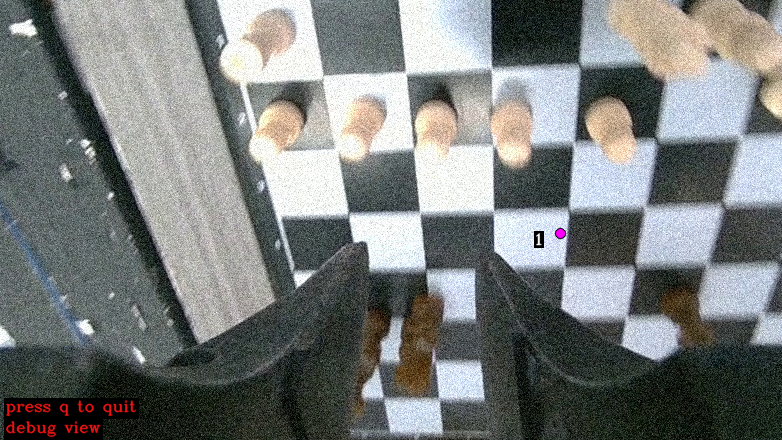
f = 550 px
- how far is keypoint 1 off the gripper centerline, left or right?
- right 6 cm
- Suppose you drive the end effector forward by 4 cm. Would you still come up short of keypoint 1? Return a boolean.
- true
